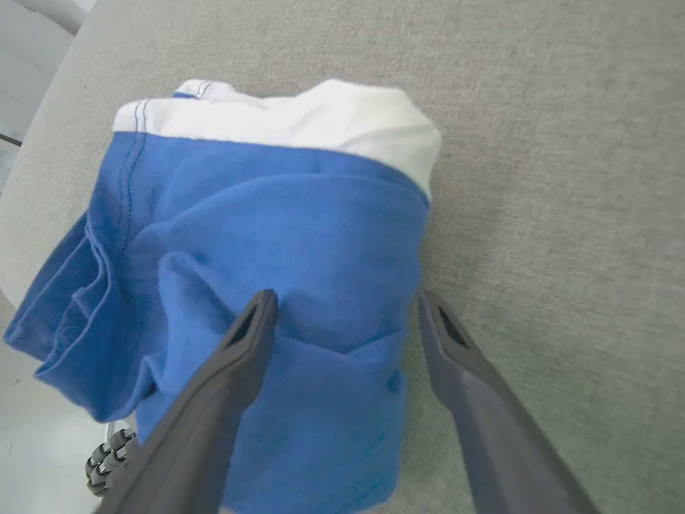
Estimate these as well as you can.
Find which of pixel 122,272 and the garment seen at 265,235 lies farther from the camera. pixel 122,272
